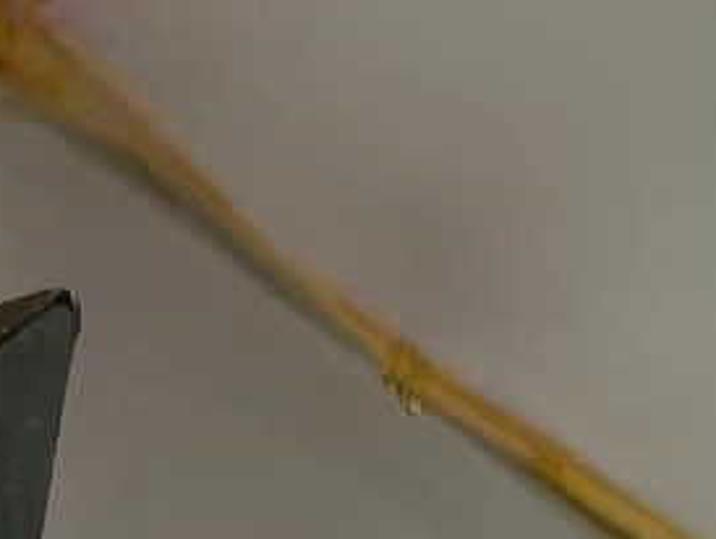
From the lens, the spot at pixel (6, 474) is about 80 millimetres away.
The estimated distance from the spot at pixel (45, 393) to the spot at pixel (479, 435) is 82 millimetres.
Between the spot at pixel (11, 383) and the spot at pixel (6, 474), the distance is 7 millimetres.
